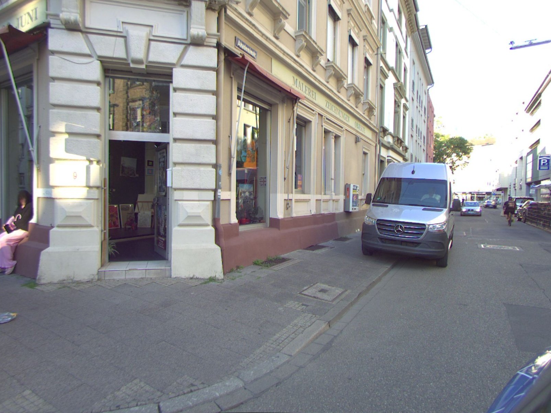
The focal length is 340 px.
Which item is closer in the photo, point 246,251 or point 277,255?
point 246,251

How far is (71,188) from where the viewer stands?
530 centimetres

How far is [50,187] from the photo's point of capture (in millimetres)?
5436

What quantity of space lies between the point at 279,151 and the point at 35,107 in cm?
509

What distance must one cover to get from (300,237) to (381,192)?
3.01 metres

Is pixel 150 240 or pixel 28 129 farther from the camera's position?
pixel 150 240

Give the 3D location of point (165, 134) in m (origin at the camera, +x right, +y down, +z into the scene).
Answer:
(-1.99, -1.25, 6.05)

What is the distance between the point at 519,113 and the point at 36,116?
78.8 meters

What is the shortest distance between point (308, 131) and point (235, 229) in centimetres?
485

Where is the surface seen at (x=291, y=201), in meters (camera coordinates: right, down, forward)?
(0.41, -0.13, 9.04)

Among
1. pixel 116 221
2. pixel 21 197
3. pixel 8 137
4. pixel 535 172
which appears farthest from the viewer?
pixel 535 172

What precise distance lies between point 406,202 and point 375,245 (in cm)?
133

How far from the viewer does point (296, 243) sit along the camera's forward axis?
29.5ft

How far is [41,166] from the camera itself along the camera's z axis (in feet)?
18.4

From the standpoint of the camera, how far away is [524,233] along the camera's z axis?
15920 mm

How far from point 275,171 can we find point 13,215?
18.1ft

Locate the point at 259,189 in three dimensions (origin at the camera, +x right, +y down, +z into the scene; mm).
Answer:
(-413, -422, 8805)

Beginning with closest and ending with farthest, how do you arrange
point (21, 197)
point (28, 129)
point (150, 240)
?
point (28, 129) → point (21, 197) → point (150, 240)

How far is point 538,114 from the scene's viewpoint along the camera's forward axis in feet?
160

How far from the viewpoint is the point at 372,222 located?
29.0 ft

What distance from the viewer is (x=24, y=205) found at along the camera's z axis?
19.6 feet

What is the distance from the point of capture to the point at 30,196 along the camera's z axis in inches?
238

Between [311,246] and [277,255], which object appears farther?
[311,246]
